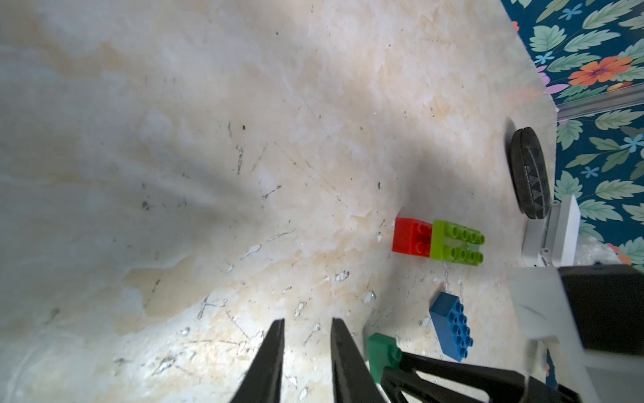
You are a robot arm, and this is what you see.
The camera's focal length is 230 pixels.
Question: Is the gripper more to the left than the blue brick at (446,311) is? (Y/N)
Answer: Y

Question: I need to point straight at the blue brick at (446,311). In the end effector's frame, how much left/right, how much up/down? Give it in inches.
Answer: right by 5.8 in and down by 4.8 in

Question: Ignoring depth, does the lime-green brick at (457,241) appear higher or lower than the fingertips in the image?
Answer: higher

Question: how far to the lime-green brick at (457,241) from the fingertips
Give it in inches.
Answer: 6.4 in

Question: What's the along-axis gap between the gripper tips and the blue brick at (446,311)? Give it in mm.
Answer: 105 mm

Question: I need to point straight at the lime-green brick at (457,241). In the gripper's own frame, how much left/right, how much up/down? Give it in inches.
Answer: right by 5.0 in and down by 1.1 in

